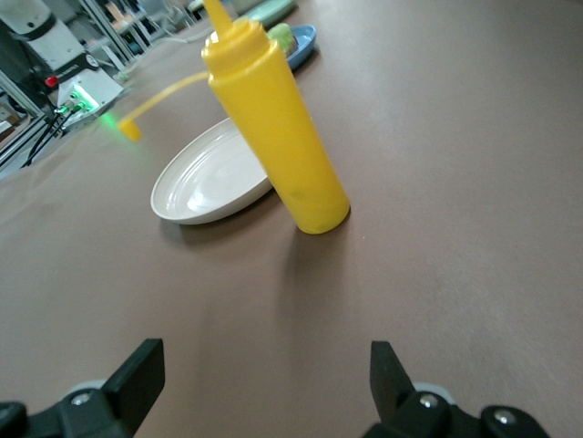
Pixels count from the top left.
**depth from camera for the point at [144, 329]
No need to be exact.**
29 centimeters

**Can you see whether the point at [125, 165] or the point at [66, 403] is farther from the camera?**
the point at [125, 165]

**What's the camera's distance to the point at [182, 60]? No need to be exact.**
105 centimeters

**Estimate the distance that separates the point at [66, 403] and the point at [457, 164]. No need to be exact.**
27 centimeters

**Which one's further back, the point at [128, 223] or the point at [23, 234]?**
the point at [23, 234]

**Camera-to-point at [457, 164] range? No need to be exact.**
26 centimeters

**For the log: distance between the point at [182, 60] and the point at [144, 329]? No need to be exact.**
97 centimeters

